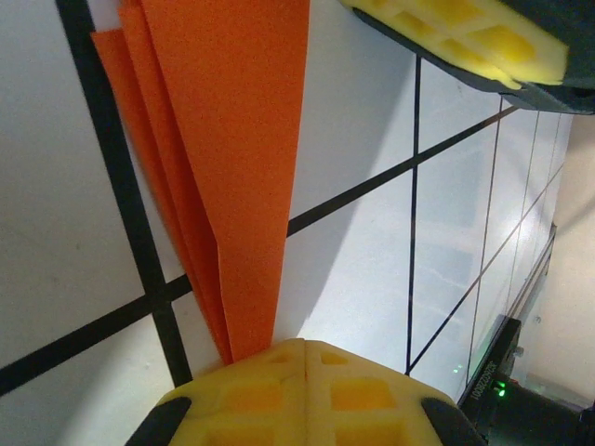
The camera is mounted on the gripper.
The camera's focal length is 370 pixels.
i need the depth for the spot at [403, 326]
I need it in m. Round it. About 0.16 m
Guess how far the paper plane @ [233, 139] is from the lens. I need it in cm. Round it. About 7 cm
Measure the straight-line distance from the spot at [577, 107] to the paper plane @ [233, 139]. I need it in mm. About 68 mm
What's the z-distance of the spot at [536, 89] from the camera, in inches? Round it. About 3 in
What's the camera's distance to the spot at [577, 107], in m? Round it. About 0.07 m
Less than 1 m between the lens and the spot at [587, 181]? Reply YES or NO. YES
